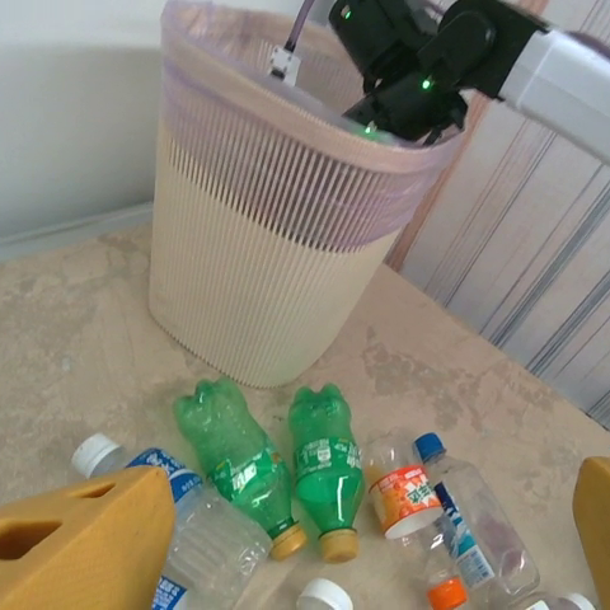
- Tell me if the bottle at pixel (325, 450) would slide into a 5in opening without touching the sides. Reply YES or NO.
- YES.
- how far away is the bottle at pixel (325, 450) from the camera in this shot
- 17.1in.
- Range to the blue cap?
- 20.0in.
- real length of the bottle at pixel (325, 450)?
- 6.0in.
